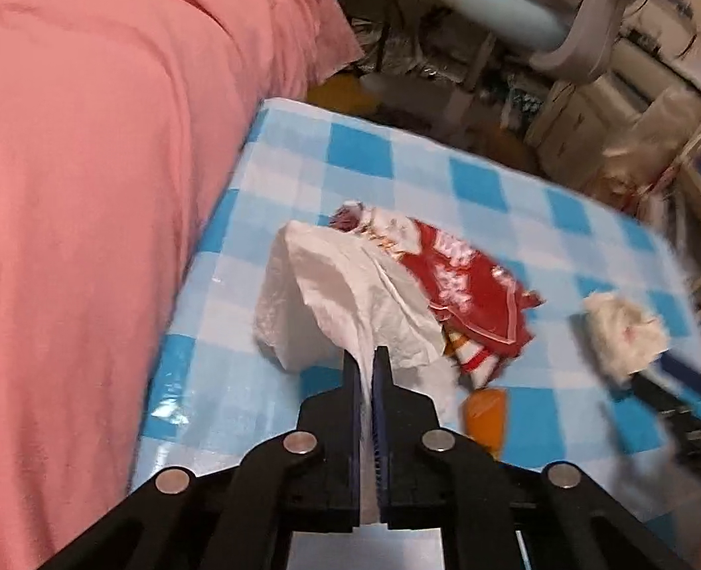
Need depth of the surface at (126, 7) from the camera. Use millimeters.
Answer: 276
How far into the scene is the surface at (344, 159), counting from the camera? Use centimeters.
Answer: 31.9
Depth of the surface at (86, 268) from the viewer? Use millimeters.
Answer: 156
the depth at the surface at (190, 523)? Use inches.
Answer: 2.3
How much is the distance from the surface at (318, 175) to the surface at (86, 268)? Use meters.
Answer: 0.188
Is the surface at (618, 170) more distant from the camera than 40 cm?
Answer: yep
